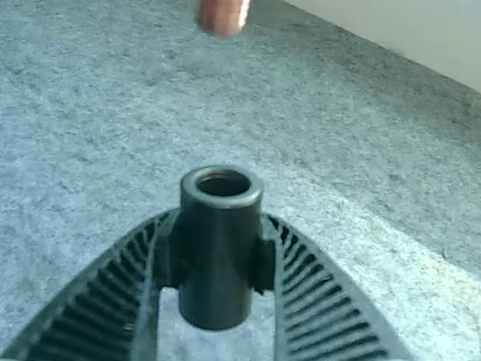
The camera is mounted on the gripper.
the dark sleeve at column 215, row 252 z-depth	10.5 cm
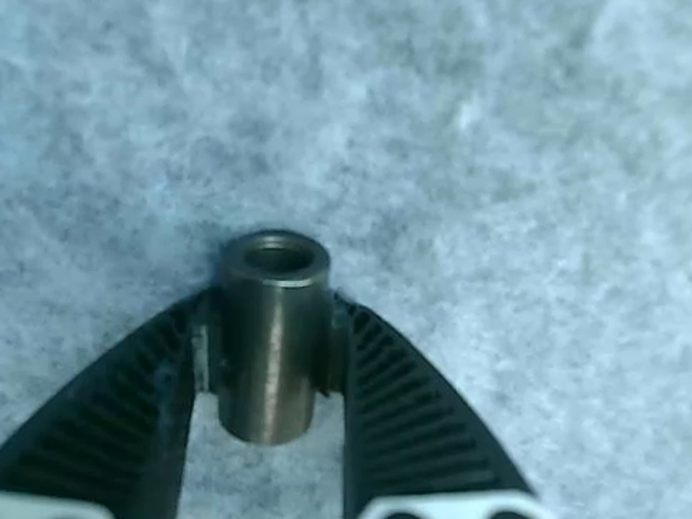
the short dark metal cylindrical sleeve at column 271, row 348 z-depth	10.5 cm
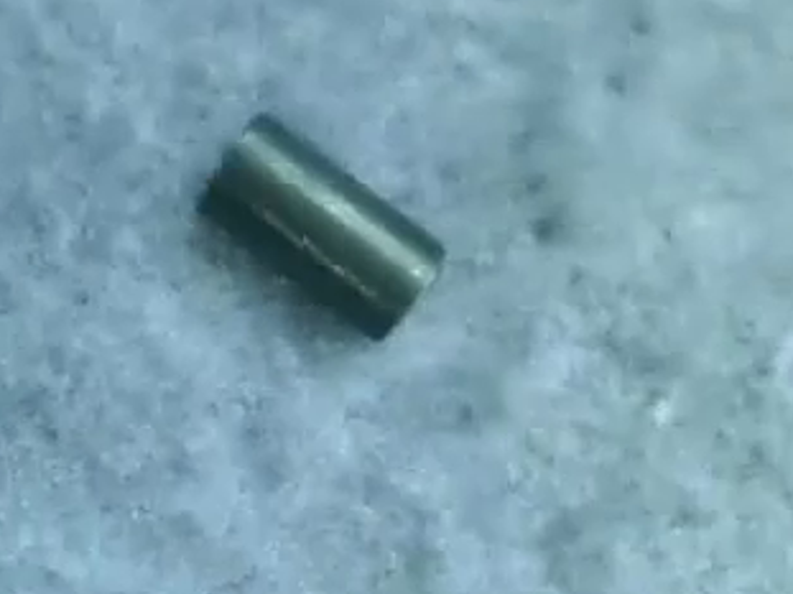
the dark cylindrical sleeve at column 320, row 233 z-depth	16.6 cm
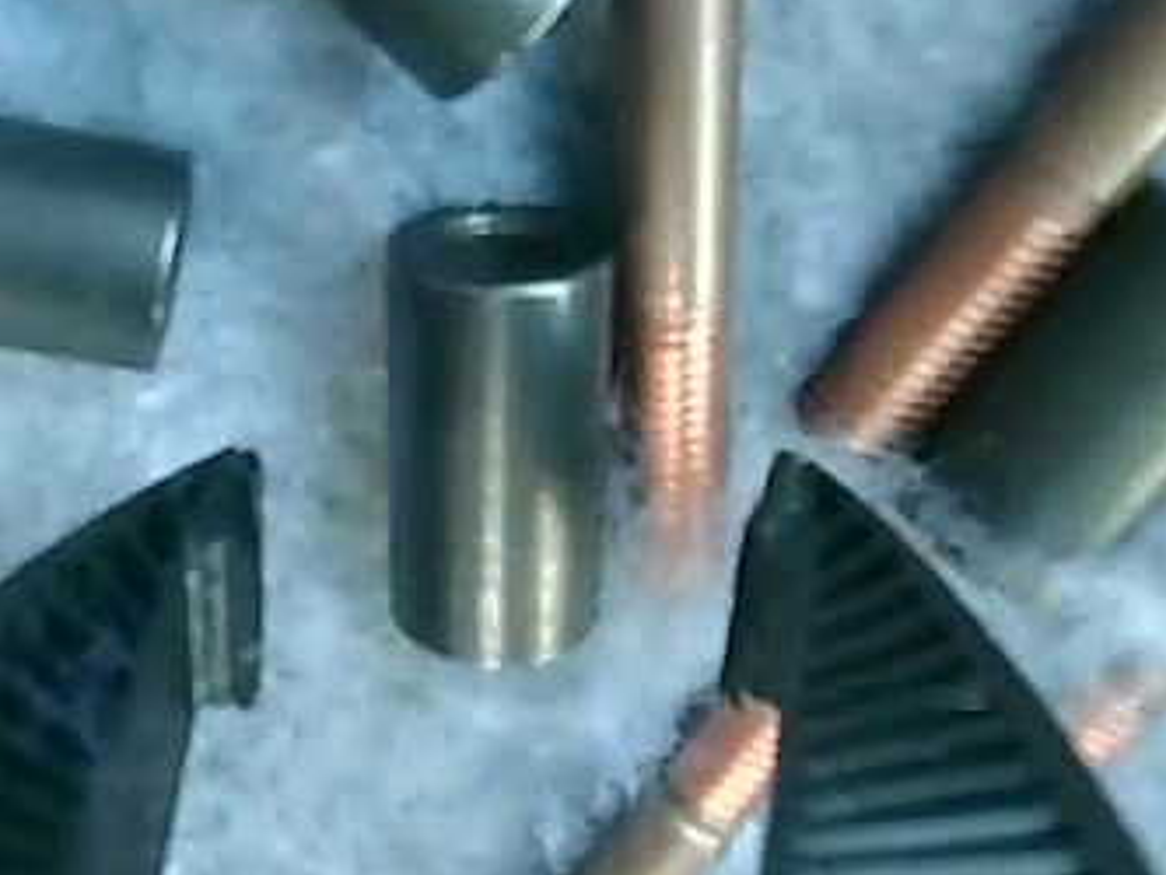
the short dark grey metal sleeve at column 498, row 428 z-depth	12.1 cm
